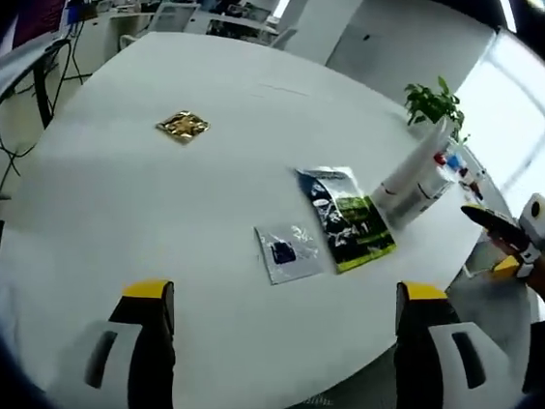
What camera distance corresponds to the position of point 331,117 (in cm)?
46.6

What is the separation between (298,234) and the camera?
8.87 inches

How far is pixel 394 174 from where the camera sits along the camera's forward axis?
271mm

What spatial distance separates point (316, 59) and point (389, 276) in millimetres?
3205

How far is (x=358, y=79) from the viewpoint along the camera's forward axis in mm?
2554

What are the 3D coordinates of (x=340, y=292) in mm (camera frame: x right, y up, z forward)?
(72, -97, 199)

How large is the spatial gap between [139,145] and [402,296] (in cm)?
30.2

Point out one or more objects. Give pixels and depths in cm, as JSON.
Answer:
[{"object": "worktop", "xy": [116, 203], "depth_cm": 16.8}]

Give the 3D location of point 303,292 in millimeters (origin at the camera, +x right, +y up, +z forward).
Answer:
(30, -87, 187)

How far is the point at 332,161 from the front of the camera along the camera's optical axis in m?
0.337

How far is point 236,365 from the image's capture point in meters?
0.129

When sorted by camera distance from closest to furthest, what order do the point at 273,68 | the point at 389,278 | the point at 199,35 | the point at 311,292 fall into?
1. the point at 311,292
2. the point at 389,278
3. the point at 273,68
4. the point at 199,35

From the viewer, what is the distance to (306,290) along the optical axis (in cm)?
18.9

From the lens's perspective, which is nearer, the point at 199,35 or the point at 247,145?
the point at 247,145

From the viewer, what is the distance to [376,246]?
0.248 meters

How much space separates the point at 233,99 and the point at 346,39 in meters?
3.609

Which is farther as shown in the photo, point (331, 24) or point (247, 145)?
point (331, 24)

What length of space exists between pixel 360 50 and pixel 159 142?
350.2 cm
